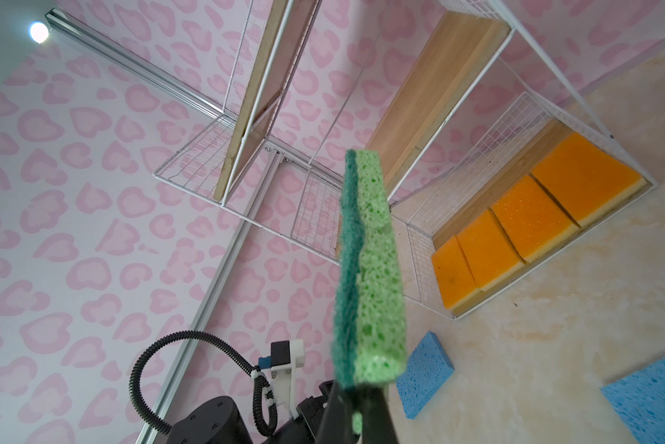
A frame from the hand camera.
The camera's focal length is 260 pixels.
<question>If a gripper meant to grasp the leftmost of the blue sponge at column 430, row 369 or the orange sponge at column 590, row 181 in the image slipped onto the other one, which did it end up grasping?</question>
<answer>the orange sponge</answer>
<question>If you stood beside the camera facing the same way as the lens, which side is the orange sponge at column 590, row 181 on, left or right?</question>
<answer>right</answer>
